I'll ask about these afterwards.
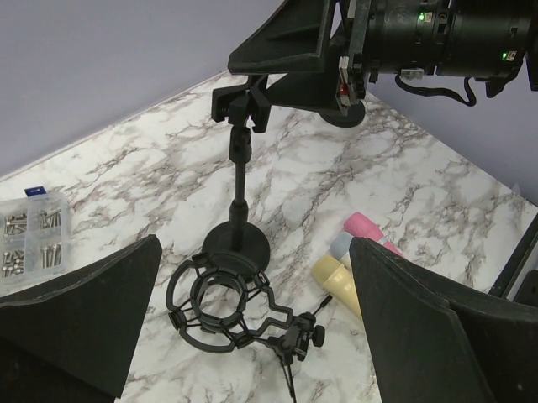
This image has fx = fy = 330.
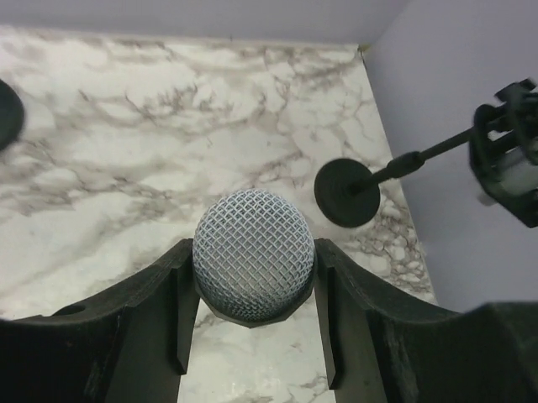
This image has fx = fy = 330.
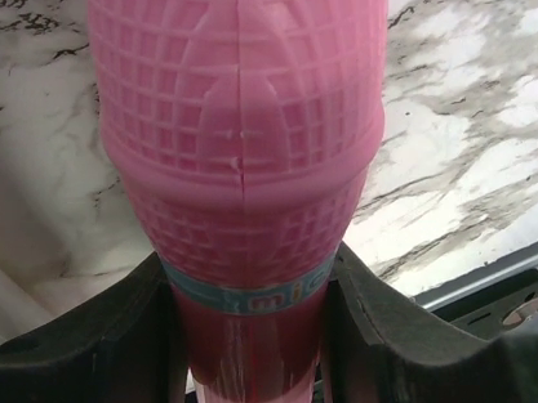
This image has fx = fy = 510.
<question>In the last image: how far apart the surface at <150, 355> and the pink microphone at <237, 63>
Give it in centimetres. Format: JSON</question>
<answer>{"answer_cm": 6}</answer>
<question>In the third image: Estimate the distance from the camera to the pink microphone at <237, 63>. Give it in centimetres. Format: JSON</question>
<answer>{"answer_cm": 6}</answer>
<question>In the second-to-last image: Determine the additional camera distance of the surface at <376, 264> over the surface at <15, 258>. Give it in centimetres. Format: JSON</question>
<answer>{"answer_cm": 16}</answer>
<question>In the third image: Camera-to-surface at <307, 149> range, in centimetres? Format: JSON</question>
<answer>{"answer_cm": 7}</answer>
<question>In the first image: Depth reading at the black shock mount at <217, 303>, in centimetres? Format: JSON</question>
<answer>{"answer_cm": 49}</answer>
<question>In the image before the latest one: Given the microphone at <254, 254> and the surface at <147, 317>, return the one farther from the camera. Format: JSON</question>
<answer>{"answer": "microphone at <254, 254>"}</answer>
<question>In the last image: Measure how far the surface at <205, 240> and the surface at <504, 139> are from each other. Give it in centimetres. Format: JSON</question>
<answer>{"answer_cm": 14}</answer>
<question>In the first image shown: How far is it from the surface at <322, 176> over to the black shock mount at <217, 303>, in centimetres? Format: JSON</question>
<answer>{"answer_cm": 31}</answer>
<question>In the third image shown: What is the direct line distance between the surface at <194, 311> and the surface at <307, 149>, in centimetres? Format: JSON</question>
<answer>{"answer_cm": 5}</answer>
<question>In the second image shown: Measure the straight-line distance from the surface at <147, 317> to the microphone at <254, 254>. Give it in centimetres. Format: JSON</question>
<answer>{"answer_cm": 4}</answer>
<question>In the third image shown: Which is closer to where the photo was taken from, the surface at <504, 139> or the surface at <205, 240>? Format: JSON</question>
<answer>{"answer": "surface at <205, 240>"}</answer>
